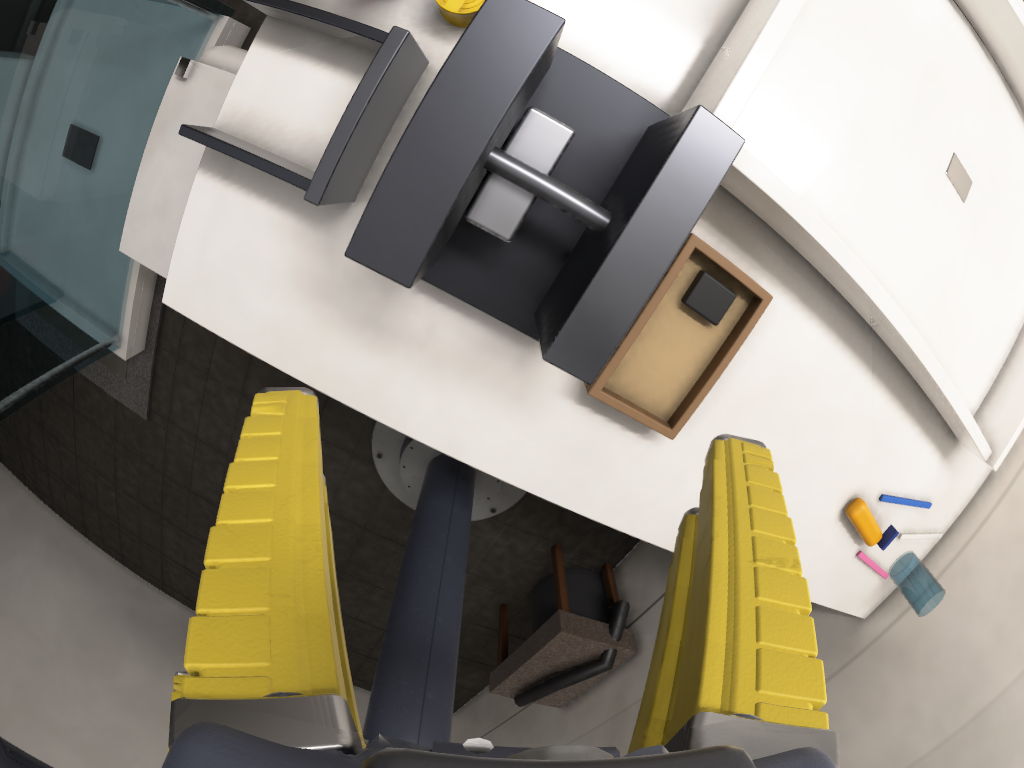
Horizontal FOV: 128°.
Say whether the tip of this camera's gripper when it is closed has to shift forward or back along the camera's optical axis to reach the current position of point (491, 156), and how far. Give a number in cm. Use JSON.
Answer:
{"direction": "forward", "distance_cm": 14.6}

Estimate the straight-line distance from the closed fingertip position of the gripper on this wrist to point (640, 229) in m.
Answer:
0.192

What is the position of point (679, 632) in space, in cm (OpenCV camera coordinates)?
(4.2, 6.3, 9.9)

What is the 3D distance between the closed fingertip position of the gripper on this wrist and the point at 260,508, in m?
0.082

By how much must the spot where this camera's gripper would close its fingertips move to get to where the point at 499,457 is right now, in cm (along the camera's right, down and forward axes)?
(-1.4, 5.3, 35.8)

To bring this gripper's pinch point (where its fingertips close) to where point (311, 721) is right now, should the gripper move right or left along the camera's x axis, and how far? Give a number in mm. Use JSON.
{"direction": "left", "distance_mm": 25}

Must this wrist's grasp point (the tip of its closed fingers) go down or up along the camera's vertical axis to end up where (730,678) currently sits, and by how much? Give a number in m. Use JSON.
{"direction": "down", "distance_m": 0.019}

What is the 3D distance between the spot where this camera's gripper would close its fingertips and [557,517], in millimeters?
1527

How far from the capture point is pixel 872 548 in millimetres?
598

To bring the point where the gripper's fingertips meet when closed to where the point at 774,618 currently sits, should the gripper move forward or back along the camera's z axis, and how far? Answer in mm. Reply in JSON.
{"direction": "back", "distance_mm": 78}

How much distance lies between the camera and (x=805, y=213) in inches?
12.51

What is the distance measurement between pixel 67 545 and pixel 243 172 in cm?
286.0

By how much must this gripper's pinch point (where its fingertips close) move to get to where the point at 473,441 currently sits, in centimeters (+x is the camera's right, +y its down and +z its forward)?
(-4.2, 3.4, 35.0)

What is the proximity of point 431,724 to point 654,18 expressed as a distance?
0.960 meters

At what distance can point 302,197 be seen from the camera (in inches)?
15.23

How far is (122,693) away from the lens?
4.189ft

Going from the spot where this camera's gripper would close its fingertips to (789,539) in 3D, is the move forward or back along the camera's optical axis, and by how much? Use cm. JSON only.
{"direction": "back", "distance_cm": 5.6}

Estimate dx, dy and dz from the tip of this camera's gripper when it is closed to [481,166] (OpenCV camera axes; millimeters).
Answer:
(-21, -175, 142)

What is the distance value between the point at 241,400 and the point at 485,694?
1902 millimetres

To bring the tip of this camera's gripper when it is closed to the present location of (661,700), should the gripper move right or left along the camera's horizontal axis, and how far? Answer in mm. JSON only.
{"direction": "right", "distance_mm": 33}
